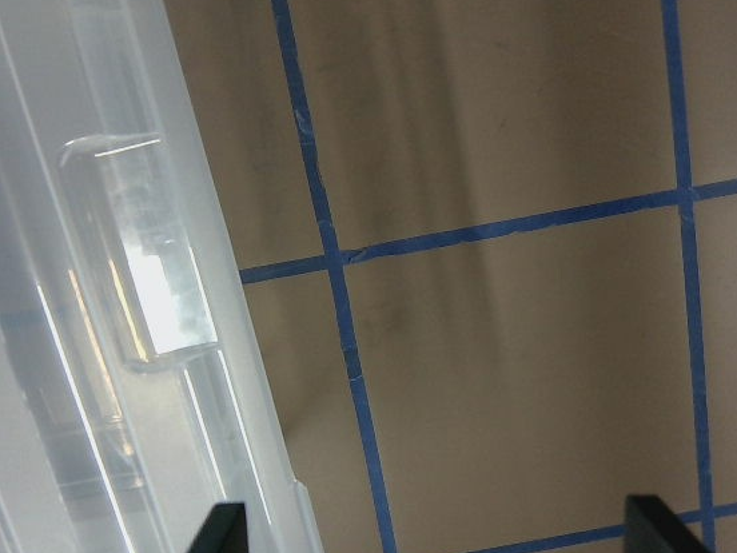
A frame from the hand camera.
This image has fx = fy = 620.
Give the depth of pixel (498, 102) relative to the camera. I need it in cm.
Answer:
39.6
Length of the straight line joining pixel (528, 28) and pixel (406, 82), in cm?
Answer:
8.2
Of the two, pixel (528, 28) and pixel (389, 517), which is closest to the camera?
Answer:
pixel (528, 28)
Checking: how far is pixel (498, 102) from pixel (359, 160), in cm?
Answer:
9.6
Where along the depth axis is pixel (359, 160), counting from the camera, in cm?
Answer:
40.2
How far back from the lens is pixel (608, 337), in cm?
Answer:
42.6
